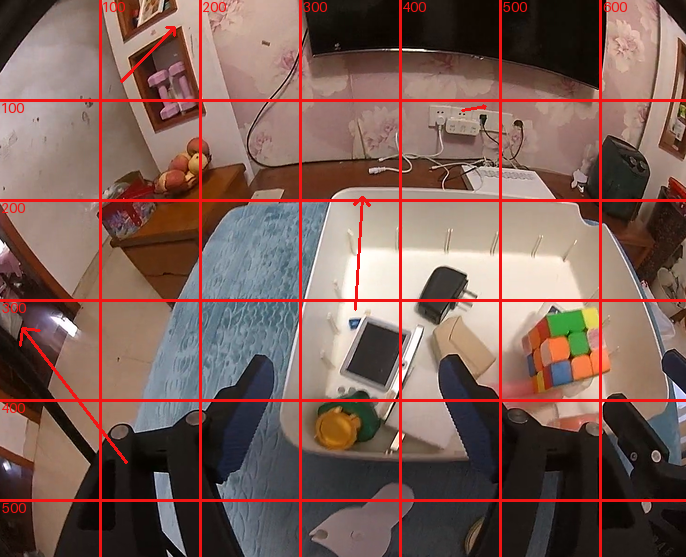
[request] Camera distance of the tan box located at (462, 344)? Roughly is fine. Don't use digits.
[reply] Twenty-three centimetres
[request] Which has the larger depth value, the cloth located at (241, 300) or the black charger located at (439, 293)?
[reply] The cloth
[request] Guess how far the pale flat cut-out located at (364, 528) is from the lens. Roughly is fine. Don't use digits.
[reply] Fifteen centimetres
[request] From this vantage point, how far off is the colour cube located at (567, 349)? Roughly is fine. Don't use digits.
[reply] Fifteen centimetres
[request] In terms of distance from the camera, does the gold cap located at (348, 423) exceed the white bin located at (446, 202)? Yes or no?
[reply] No
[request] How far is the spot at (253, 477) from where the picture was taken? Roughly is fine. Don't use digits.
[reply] Twenty centimetres
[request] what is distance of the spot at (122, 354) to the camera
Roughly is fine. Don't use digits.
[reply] One hundred five centimetres
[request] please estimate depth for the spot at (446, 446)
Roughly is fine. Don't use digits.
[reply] Eighteen centimetres
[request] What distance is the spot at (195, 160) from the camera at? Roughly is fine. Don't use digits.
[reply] Eighty-five centimetres
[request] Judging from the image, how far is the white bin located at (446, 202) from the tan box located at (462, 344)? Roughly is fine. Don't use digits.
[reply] Fourteen centimetres
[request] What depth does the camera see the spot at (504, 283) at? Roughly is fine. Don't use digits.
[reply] Twenty-nine centimetres
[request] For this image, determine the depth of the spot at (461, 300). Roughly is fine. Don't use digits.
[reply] Twenty-eight centimetres
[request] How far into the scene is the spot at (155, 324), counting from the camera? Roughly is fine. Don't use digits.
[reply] One hundred fourteen centimetres
